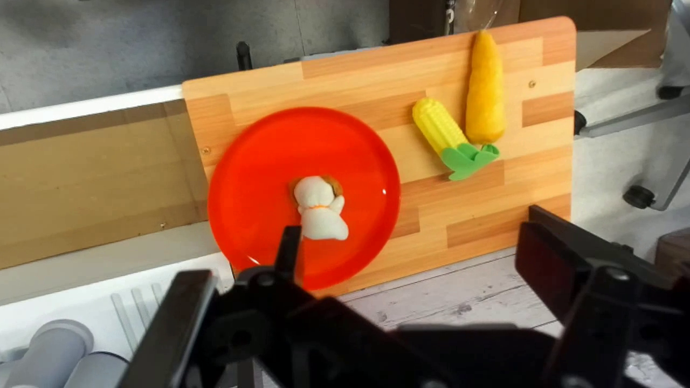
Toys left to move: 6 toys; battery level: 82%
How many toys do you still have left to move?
6 toys
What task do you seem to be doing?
Moving toys on or off a plate.
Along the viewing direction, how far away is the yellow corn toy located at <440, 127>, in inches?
14.5 inches.
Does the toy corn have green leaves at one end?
Yes, the toy corn has green leaves at one end.
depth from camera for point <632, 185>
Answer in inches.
48.6 inches.
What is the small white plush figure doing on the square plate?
The plate is round, and the figure is lying on it.
